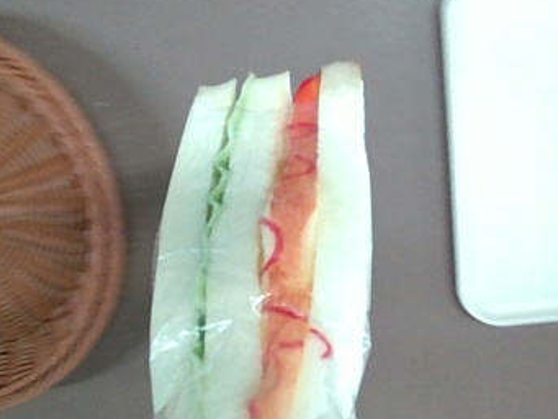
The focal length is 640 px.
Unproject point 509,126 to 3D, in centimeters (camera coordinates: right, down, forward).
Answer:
(16.8, -6.0, 45.8)

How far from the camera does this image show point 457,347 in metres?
0.499

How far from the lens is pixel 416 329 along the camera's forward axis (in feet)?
1.637

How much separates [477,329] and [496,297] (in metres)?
0.032

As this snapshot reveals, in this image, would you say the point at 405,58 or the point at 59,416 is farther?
the point at 59,416

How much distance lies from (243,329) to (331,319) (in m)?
0.018

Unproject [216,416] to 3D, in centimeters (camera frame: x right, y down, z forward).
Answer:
(-1.2, 4.0, 12.1)

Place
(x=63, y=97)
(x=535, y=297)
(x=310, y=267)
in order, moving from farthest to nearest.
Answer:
(x=535, y=297) > (x=63, y=97) > (x=310, y=267)

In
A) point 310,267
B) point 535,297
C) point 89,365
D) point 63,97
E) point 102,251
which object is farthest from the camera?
point 89,365

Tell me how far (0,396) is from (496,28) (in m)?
0.451

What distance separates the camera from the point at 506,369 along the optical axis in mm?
501

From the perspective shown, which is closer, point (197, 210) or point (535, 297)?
point (197, 210)

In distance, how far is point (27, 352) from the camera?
490mm

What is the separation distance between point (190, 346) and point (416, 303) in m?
0.389

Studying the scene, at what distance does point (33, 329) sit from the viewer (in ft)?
1.635

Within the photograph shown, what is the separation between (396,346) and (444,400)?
6.2 centimetres

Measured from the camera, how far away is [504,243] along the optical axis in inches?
18.75

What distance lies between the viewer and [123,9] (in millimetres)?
464

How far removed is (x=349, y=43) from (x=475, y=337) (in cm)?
24.9

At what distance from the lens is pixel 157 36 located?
0.466m

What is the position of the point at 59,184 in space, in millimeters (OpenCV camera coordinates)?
(-162, -18, 478)

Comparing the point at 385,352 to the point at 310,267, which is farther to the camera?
the point at 385,352

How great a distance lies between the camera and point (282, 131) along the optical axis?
159 millimetres
